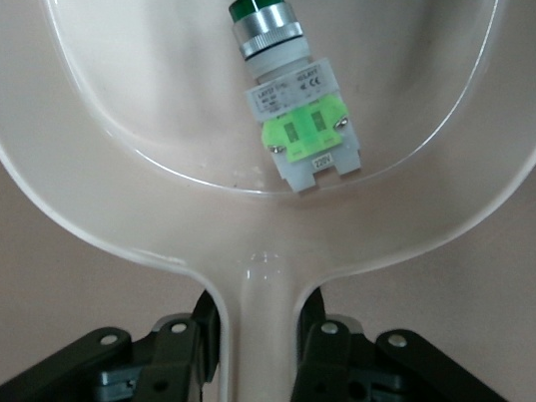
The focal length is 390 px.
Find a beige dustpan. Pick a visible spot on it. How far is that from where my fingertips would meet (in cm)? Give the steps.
Where the fingertips would meet: pixel (263, 313), depth ≈ 16.4 cm
Beige dustpan: pixel (85, 123), depth ≈ 18.8 cm
Forward = object depth - fingertip depth = 18.8 - 16.4 = 2.4 cm
Right of the fingertips ≈ -8.9 cm
Down from the fingertips ≈ -8.4 cm
Distance = √(forward² + right² + down²) = √(2.4² + (-8.9)² + (-8.4)²) = 12.5 cm
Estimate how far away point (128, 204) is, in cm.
17.1
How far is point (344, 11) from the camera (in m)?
0.20
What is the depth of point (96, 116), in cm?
19.5
